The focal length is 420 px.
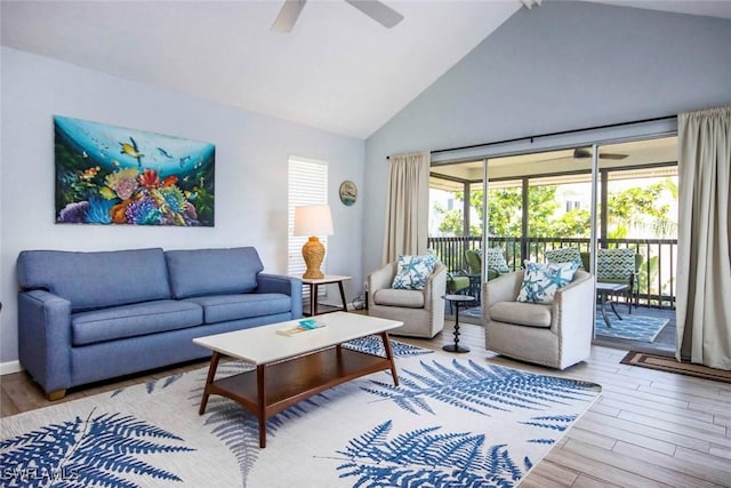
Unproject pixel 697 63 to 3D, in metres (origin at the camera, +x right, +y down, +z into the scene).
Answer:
(2.90, -1.58, 3.70)

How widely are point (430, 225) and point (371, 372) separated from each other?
10.4ft

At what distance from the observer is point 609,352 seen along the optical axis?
3979 mm

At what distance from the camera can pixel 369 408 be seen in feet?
8.84

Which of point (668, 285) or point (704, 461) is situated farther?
point (668, 285)

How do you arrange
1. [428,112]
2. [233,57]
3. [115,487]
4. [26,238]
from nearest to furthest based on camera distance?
[115,487]
[26,238]
[233,57]
[428,112]

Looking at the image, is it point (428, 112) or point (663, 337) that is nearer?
point (663, 337)

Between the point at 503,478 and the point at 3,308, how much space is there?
12.7 ft

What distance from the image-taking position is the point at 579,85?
14.3 ft

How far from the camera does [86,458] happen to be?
2.08 meters

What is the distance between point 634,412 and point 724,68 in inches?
119

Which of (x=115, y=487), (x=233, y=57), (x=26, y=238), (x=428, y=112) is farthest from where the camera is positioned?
(x=428, y=112)

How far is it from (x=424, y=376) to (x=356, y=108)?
3648 mm

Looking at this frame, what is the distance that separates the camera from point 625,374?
11.1 feet

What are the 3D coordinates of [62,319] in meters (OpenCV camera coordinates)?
(-2.00, 0.50, 2.79)

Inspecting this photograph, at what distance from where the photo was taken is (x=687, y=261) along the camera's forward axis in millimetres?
3686

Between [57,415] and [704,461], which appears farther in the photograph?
[57,415]

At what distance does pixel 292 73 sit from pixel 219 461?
384 centimetres

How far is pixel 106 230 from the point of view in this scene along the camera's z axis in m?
3.85

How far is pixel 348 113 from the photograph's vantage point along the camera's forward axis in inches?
221

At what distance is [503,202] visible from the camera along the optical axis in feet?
16.6

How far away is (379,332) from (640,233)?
303 centimetres

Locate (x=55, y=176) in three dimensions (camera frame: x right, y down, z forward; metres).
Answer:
(-2.59, -0.56, 3.53)
